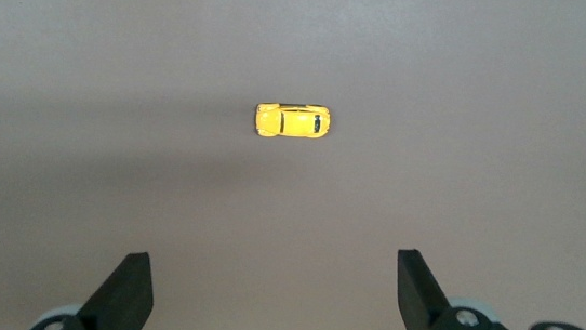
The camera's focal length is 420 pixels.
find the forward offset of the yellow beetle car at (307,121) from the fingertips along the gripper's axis 17.0 inches
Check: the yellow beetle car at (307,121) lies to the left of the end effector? no
